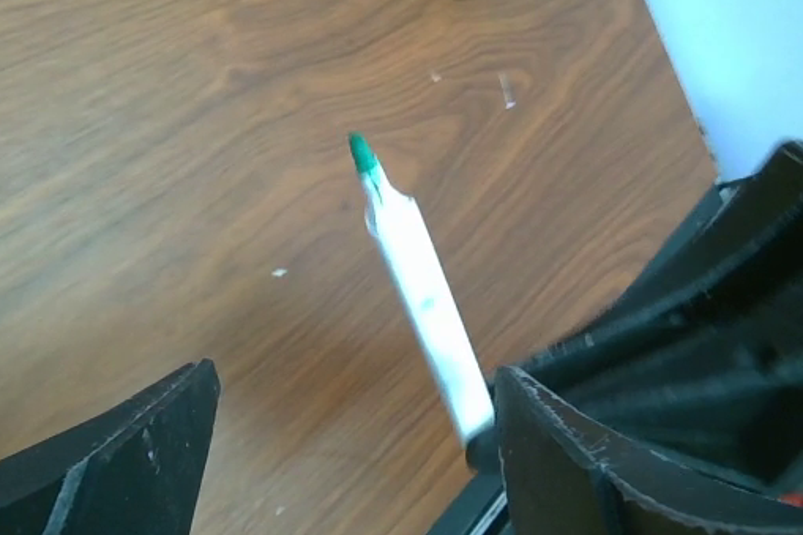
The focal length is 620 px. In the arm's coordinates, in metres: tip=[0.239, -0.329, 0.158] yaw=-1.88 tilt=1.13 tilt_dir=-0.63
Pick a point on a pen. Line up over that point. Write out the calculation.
Pen: pixel (396, 224)
Going straight down, the gripper lands at: (181, 388)
Error right in the image: about 0.001 m
Error up in the image: about 0.034 m
Image right, in the arm's axes = (cos(yaw), sin(yaw)) = (cos(-1.88), sin(-1.88)) = (-0.304, -0.953)
Image up, in the arm's axes = (-sin(yaw), cos(yaw)) = (0.953, -0.304)
Move = error right * image right + error up * image up = 0.001 * (-0.304, -0.953) + 0.034 * (0.953, -0.304) = (0.032, -0.011) m
Target = tip + move = (0.239, -0.329) + (0.032, -0.011) = (0.271, -0.340) m
Length of the move = sqrt(0.032^2 + (-0.011)^2) = 0.034 m
Lined up before the move (within 0.02 m)? 0.034 >= 0.02, so no
